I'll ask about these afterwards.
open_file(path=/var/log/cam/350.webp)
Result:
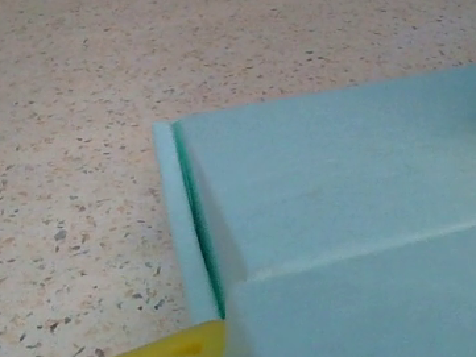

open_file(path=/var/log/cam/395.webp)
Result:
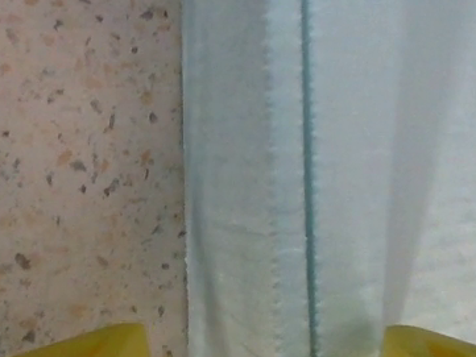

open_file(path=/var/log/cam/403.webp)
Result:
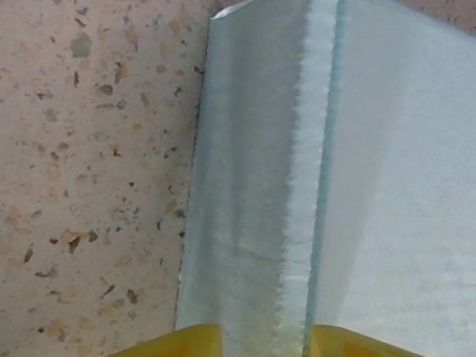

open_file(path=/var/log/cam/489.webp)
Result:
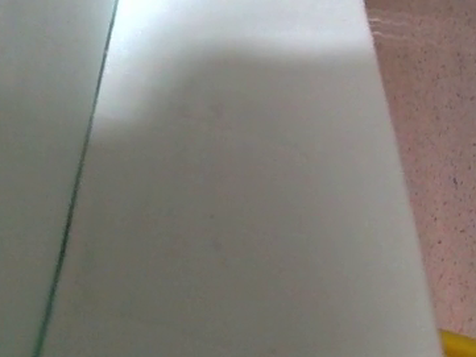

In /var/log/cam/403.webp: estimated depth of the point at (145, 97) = 113 millimetres
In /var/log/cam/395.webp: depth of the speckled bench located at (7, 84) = 99 millimetres
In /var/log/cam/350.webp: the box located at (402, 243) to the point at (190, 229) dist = 56 millimetres
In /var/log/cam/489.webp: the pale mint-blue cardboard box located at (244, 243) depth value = 65 millimetres
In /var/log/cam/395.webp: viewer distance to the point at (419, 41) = 95 millimetres
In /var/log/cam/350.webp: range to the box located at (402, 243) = 78 millimetres
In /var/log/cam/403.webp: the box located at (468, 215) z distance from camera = 124 millimetres
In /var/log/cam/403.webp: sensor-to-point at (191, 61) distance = 121 millimetres
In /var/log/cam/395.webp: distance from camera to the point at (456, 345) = 79 millimetres
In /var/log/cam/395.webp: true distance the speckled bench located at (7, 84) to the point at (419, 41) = 79 millimetres
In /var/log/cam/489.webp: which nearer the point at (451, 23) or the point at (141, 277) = The point at (141, 277)
